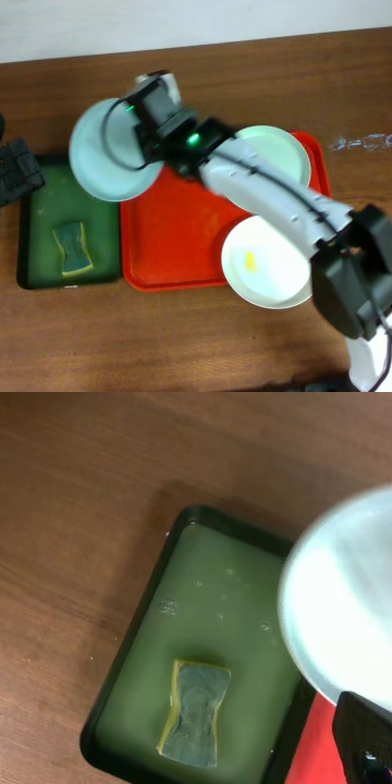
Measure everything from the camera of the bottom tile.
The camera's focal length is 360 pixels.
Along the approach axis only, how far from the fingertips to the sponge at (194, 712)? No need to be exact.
18 cm
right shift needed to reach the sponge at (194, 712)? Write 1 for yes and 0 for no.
1
